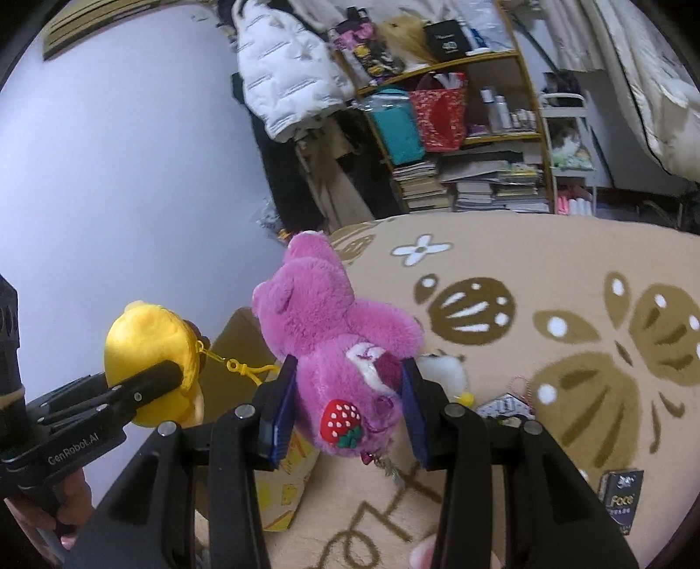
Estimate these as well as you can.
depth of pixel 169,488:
4 centimetres
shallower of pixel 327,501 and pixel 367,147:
Pixel 327,501
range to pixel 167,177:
93 centimetres
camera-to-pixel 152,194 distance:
89 centimetres
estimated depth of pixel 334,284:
12 centimetres
